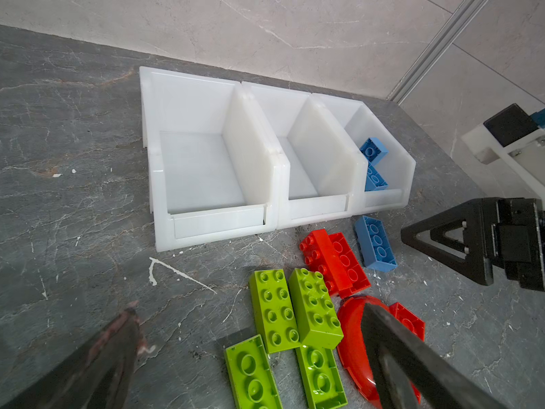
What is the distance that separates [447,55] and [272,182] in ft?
2.542

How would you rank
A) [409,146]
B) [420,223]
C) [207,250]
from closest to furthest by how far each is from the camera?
[207,250] < [420,223] < [409,146]

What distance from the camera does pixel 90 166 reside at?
230 millimetres

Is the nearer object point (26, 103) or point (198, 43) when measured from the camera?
point (26, 103)

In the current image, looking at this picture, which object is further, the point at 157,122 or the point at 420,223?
the point at 420,223

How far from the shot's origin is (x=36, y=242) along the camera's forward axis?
0.578ft

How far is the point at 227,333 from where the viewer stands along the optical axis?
201mm

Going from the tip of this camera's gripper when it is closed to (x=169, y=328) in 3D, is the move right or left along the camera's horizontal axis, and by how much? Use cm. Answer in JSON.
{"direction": "left", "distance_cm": 7.6}

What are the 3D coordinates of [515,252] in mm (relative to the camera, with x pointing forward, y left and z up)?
(198, -189, -35)

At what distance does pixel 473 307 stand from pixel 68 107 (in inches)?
23.30

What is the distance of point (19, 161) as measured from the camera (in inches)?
7.98

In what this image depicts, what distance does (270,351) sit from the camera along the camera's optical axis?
0.624 ft

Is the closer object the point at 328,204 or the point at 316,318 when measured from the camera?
the point at 316,318

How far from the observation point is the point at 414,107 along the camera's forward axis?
770 millimetres

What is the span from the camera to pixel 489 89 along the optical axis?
0.627 m

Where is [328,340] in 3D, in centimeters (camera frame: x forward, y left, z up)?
(20.2, -4.6, -10.7)

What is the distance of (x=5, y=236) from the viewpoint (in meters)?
0.169

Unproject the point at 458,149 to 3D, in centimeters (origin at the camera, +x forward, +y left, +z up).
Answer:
(69.4, -52.7, 14.9)

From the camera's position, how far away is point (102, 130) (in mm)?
260

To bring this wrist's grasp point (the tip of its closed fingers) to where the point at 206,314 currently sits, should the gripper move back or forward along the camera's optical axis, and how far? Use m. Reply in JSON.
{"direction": "forward", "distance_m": 0.106}

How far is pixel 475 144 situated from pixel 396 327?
245 millimetres

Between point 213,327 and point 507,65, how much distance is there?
2.785ft

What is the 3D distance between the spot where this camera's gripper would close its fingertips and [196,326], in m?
0.124

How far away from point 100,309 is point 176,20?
17.81 inches

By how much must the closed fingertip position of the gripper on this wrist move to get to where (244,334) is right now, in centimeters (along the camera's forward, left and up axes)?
(11.1, 1.7, -6.1)

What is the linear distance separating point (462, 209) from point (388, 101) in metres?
0.631

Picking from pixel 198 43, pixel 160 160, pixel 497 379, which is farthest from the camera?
pixel 198 43
